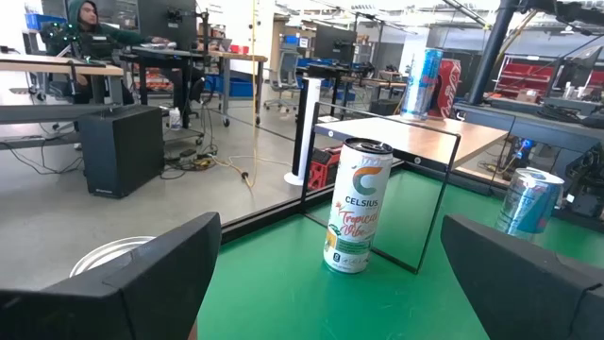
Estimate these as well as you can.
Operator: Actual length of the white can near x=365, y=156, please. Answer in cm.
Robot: That's around 15.9 cm.
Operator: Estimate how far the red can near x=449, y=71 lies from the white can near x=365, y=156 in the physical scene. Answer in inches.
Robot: Around 17.0 in, point to point.
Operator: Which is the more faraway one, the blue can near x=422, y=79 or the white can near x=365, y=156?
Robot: The blue can is deeper.
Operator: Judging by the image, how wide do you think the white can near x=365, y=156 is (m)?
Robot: roughly 0.055 m
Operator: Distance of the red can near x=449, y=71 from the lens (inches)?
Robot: Its depth is about 24.4 in.
